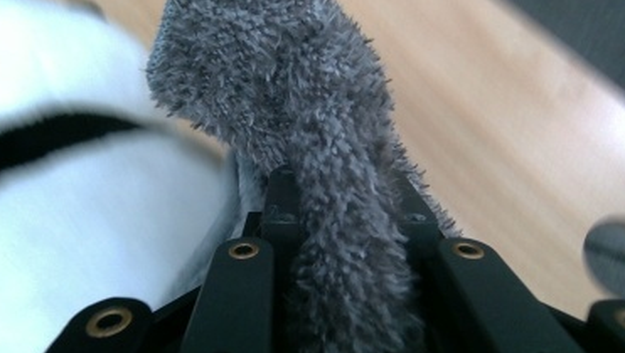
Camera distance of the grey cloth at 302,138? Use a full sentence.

From the lens, the grey cloth at 302,138 is about 3.5 inches away.

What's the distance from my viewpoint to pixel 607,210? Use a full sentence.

The distance from the camera to pixel 607,210 is 8.7 inches.

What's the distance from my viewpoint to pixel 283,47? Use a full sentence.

Judging by eye, pixel 283,47 is 3.8 inches from the camera.

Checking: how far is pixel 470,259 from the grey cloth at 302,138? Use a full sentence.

The distance from pixel 470,259 to the grey cloth at 302,138 is 1.8 inches.

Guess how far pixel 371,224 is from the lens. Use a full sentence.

In camera coordinates, pixel 371,224 has a depth of 3.0 inches.

